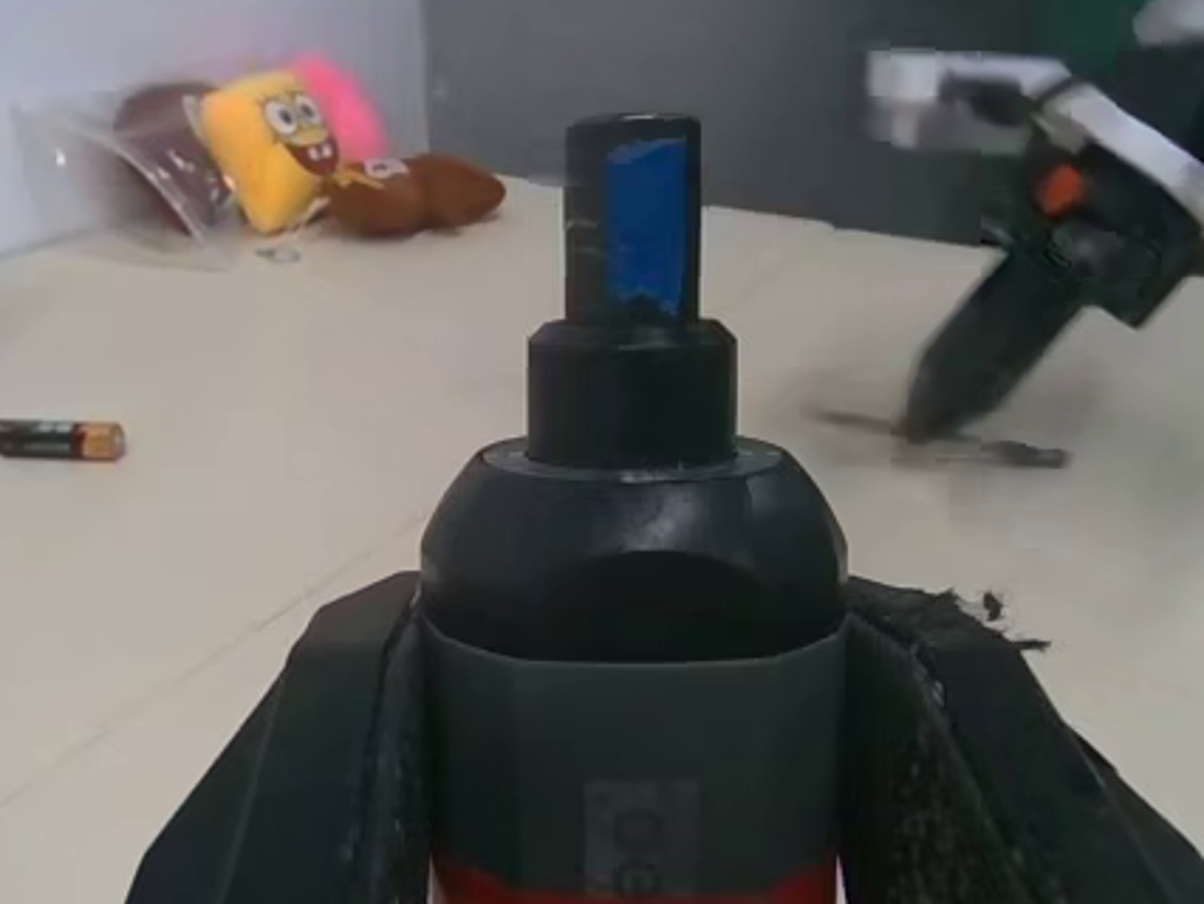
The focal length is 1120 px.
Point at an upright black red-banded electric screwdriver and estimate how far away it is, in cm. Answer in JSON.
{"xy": [631, 758], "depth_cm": 7.8}
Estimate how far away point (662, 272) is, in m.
0.08
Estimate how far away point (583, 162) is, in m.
0.08
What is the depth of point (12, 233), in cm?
65.4
